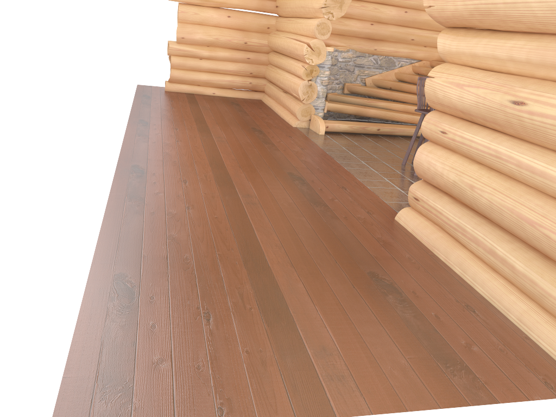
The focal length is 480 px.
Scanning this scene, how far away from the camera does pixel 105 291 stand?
318cm

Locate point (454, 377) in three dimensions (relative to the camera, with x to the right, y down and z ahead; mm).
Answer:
(1020, 979, 2787)

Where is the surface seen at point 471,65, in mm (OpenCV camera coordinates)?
(1751, -1289, 4355)

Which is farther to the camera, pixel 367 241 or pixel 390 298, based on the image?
pixel 367 241

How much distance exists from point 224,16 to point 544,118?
917 cm

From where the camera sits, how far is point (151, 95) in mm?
10601

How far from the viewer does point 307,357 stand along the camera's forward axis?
2.80 m

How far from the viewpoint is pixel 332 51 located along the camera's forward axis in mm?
8871

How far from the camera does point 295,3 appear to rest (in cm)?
955

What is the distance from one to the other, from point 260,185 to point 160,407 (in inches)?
141

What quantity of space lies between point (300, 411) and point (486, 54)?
328 centimetres

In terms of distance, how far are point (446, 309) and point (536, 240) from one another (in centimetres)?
78

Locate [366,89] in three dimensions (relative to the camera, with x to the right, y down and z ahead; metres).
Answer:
(1.87, -2.52, 10.19)

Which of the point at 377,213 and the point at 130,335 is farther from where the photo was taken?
the point at 377,213

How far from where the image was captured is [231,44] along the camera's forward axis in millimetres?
11244

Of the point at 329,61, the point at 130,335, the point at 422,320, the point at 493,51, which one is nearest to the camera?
the point at 130,335

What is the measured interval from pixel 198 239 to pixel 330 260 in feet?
3.68

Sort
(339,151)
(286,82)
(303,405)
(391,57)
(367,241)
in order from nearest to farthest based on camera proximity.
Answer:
(303,405) < (367,241) < (339,151) < (286,82) < (391,57)

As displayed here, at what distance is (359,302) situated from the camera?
11.3 ft

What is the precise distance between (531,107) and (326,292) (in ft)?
6.43

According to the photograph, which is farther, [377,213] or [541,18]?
[377,213]

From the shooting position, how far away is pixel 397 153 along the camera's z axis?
26.7ft

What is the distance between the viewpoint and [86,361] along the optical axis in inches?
100
